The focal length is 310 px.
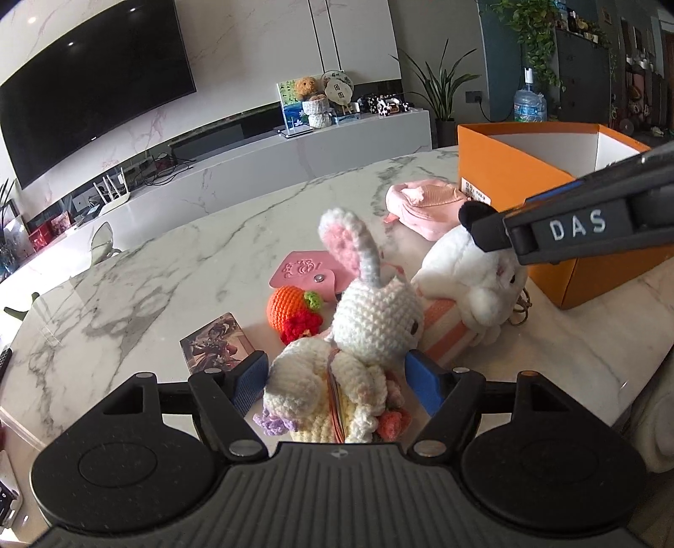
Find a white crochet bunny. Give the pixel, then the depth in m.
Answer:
[371, 321], 0.143 m

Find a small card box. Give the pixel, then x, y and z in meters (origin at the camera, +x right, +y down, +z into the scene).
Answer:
(219, 342), at (-0.099, 0.050, 0.247)

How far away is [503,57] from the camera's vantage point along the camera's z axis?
170.4 cm

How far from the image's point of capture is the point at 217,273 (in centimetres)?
37.9

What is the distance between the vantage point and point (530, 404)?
0.070 m

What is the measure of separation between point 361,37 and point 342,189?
61.31 inches

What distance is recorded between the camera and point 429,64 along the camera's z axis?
5.318 feet

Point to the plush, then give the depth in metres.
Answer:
(476, 278), 0.177 metres

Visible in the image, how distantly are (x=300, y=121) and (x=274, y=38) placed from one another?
1.702ft

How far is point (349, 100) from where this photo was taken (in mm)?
1524

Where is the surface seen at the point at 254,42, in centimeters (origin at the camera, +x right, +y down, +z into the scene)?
(-44.3, -125.9, 126.4)

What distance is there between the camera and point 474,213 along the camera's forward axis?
178mm

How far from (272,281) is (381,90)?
1.802 metres

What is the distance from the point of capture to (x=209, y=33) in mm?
1145

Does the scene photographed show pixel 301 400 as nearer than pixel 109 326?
Yes

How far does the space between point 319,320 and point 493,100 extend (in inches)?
97.33

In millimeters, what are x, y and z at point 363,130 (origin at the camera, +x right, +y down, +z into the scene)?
(128, -785, 1507)

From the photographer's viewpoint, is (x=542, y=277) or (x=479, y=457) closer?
(x=479, y=457)

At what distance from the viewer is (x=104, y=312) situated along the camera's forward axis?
0.362m

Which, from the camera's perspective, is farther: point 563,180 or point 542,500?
point 563,180
